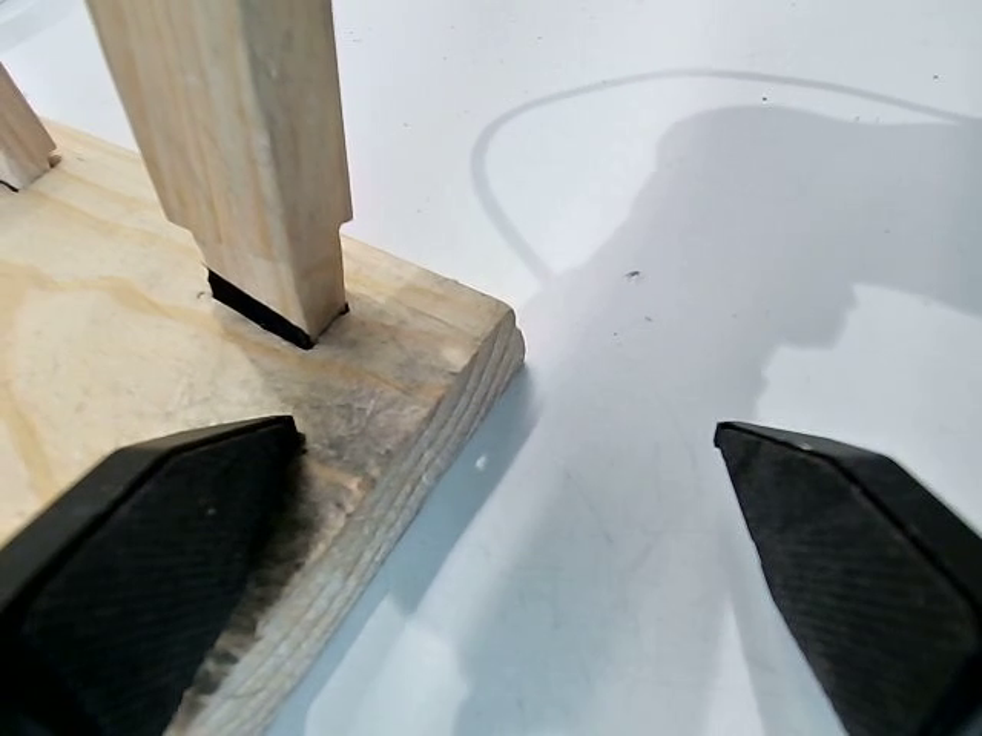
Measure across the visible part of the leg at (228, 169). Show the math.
True span ~ 3.8 cm
Endpoints: (151, 177), (345, 158)
Span in pixels = sqrt((345 - 151)**2 + (177 - 158)**2) = 195 px
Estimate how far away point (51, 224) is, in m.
0.135
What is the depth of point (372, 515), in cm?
8.8
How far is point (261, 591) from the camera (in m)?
0.083
